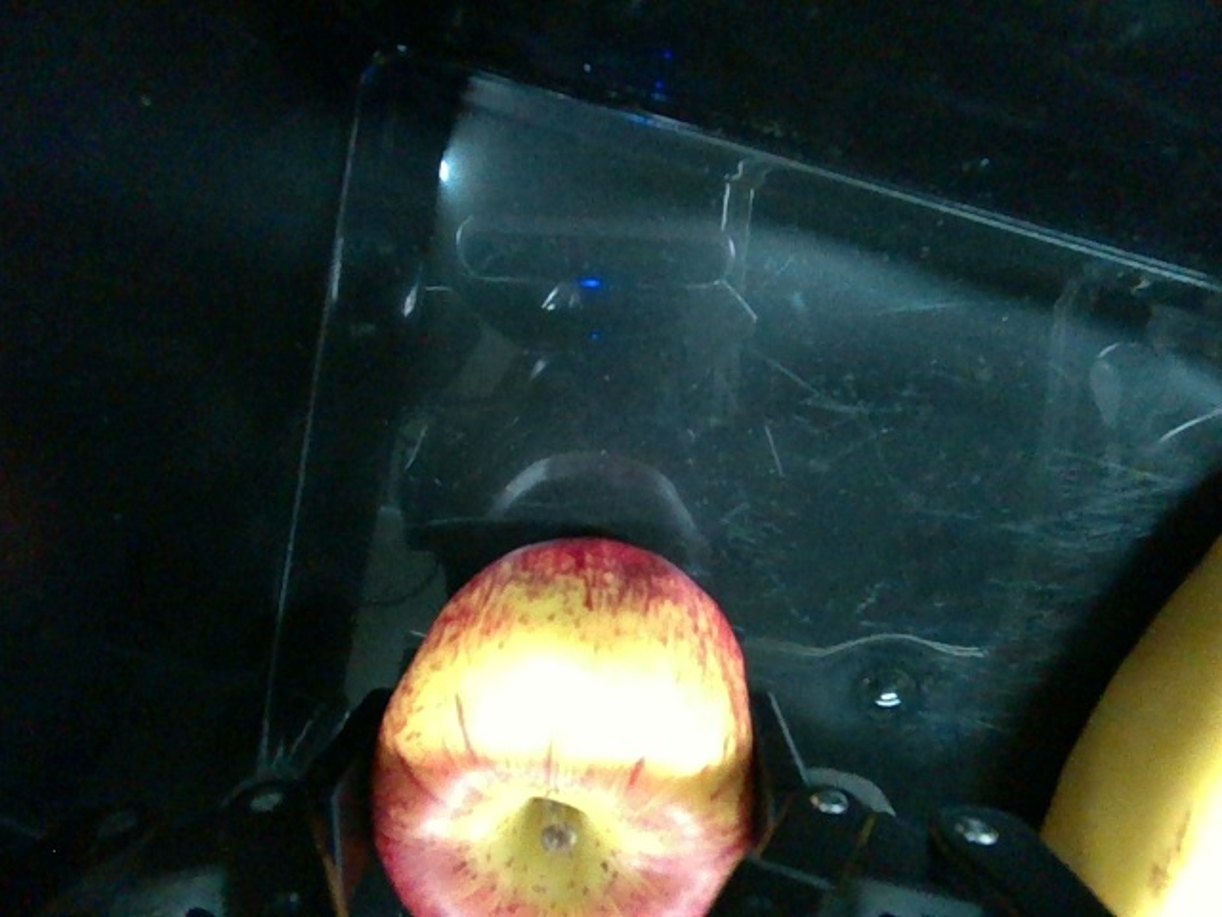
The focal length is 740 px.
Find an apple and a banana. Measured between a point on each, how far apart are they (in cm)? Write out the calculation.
Apple: pixel (562, 759), depth ≈ 11.4 cm
Banana: pixel (1135, 812), depth ≈ 16.1 cm
Difference across the image ≈ 12.6 cm
Depth difference = 16.1 - 11.4 = 4.7 cm
Straight-line distance = √(difference across the image² + depth difference²) = √(12.6² + 4.7²) = 13.4 cm
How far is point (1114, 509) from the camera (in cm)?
17.1
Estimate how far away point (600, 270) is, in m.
0.156
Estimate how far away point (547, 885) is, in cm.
12.4
